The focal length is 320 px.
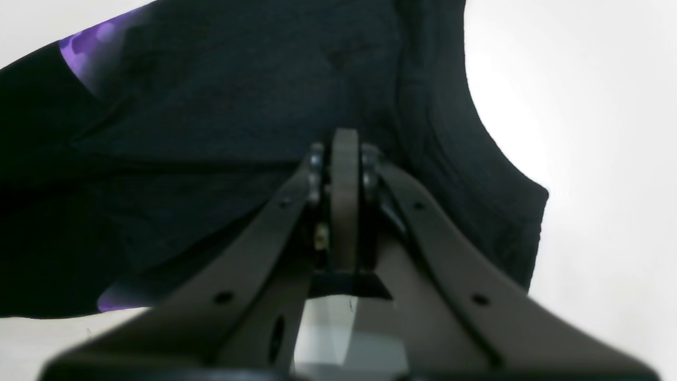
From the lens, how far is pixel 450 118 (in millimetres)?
165

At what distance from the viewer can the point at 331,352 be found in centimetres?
18.0

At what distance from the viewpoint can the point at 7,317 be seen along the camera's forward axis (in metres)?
0.224

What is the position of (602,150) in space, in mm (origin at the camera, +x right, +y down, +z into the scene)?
(128, -19, 151)

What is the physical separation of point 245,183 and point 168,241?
0.053m

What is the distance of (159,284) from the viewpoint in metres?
0.181

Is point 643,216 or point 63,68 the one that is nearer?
point 643,216

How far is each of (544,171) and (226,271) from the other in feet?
0.514

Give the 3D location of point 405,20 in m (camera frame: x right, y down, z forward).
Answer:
(0.036, -0.090, 0.169)

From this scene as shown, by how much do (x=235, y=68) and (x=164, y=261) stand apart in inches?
4.39

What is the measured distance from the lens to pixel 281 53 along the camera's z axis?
182 millimetres

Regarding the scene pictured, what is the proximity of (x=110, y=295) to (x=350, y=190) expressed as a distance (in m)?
0.173

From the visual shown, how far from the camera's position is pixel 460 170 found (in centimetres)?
16.2

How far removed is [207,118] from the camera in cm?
17.8

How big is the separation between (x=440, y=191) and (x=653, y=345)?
0.120 meters

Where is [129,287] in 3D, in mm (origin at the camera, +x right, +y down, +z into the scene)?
(-117, 54, 187)

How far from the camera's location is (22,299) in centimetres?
19.9

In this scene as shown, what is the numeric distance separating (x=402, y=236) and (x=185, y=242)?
0.139 metres

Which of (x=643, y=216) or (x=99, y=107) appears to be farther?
(x=99, y=107)

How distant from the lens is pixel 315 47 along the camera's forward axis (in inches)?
7.07

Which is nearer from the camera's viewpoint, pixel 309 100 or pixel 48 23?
pixel 309 100
